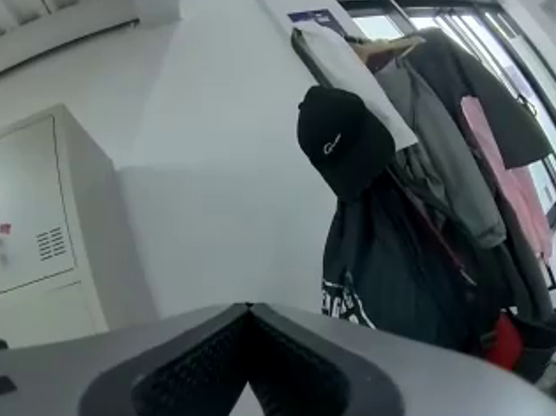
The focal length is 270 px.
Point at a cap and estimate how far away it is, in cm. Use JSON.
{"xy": [341, 138], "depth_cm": 50.2}
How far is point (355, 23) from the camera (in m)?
1.528
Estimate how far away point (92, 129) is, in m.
1.124
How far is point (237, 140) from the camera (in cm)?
116.7
